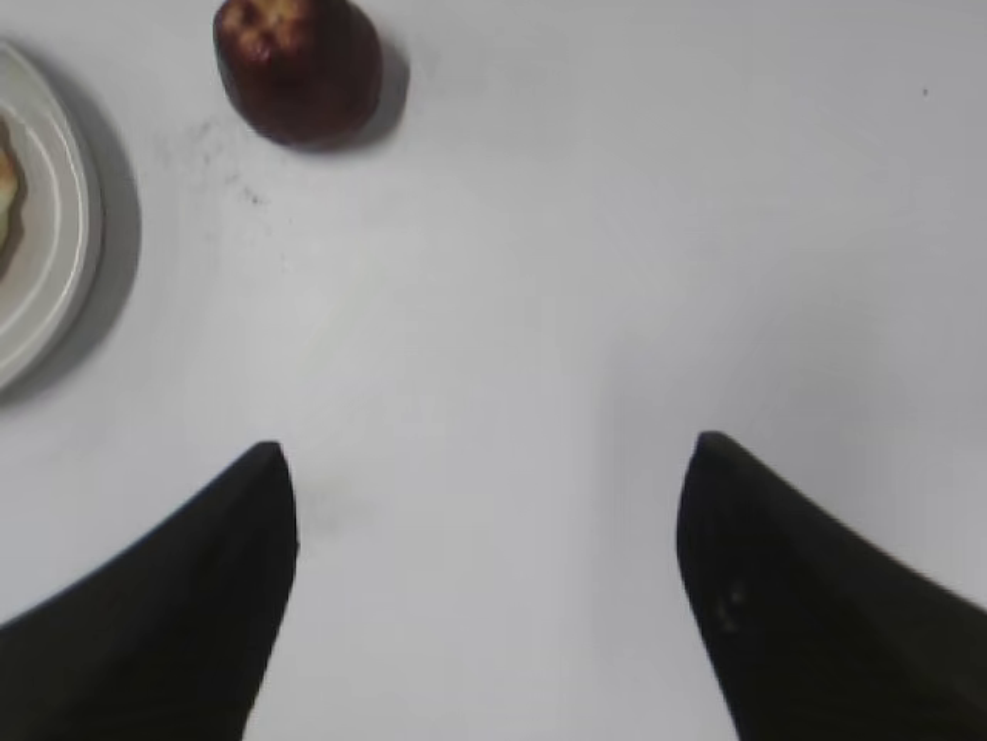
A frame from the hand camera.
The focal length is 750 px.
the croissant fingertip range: 0.340 m
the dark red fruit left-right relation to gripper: left
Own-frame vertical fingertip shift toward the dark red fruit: up
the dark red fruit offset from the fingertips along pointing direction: 0.220 m
